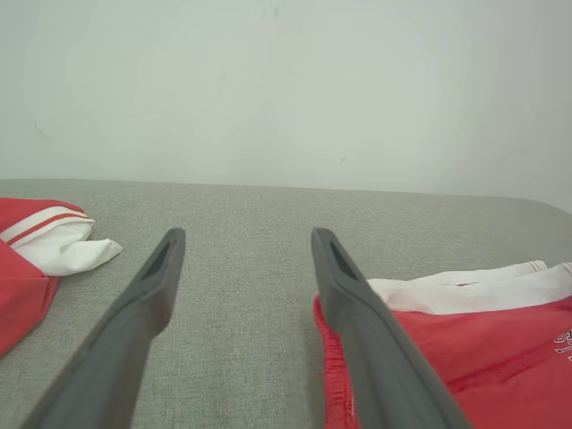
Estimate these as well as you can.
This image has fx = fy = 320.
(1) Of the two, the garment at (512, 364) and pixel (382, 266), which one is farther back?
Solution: pixel (382, 266)
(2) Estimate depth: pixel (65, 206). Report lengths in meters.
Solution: 0.244 m
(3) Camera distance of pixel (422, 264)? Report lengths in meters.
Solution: 0.345 m
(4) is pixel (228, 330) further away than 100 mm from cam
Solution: yes
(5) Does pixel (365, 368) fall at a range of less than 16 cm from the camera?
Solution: yes
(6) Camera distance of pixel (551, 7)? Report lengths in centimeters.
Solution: 62.4 cm
